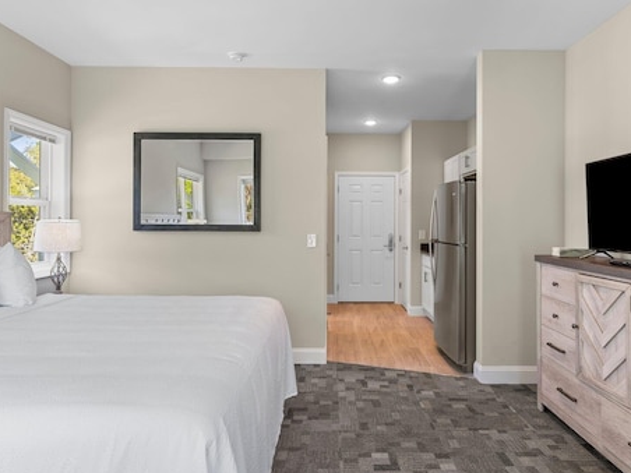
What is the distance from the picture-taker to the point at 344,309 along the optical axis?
6768 mm

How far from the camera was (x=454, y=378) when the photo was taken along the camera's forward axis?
12.6ft

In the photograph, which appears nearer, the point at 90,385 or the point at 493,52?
the point at 90,385

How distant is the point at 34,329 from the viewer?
2.21 metres

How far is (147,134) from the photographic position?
4058 millimetres

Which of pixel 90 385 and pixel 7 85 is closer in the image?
pixel 90 385

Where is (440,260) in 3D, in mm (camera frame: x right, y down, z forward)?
(1208, 226, 4502)

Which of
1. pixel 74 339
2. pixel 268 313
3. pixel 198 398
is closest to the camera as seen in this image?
pixel 198 398

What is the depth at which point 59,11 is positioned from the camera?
3005 millimetres

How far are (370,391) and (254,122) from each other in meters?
2.42

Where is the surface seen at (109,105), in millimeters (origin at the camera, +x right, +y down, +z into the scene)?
(-1790, -1146, 4092)

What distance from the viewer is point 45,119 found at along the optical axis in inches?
147

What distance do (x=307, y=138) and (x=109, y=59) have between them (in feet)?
5.78

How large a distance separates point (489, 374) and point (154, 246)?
9.85 ft

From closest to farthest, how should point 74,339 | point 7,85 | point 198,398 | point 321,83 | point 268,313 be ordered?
point 198,398, point 74,339, point 268,313, point 7,85, point 321,83

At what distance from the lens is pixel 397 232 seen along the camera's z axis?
711cm

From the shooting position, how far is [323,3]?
2805mm

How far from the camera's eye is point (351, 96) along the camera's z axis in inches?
195

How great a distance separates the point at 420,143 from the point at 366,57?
2.66m

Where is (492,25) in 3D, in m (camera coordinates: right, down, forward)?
(1.21, -1.44, 3.13)

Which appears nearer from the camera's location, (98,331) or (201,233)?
(98,331)

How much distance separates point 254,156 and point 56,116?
164cm

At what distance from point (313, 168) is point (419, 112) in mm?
2258
